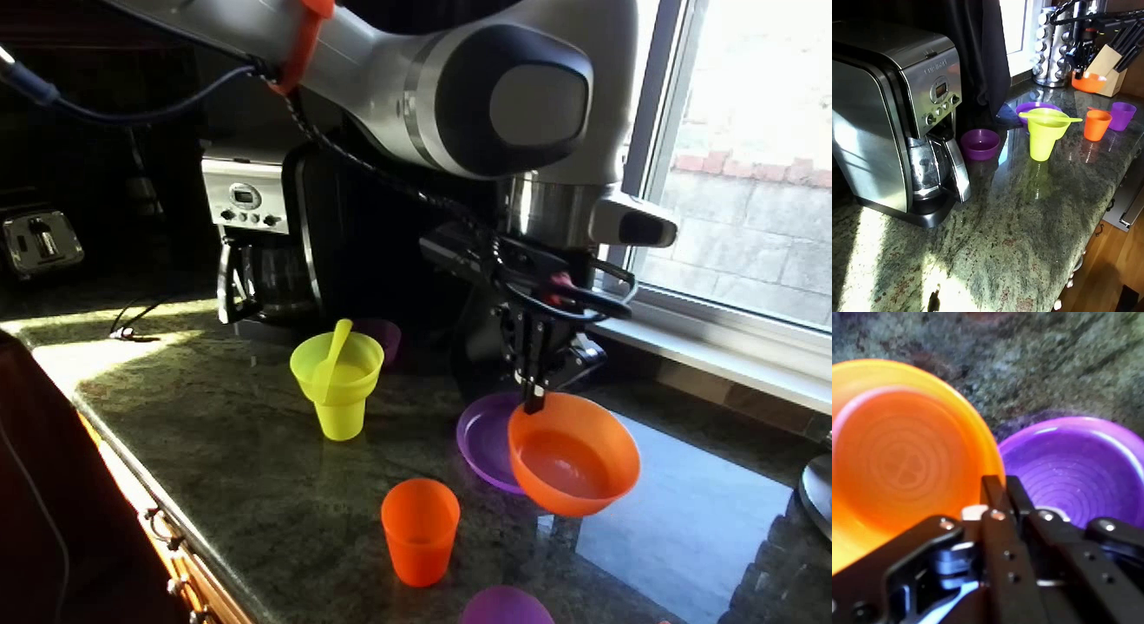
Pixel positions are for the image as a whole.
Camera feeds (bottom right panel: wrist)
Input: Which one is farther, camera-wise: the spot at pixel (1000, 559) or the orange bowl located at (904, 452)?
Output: the orange bowl located at (904, 452)
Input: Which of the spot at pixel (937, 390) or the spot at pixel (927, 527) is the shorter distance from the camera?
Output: the spot at pixel (927, 527)
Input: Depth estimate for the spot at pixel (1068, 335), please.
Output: 31.3 cm
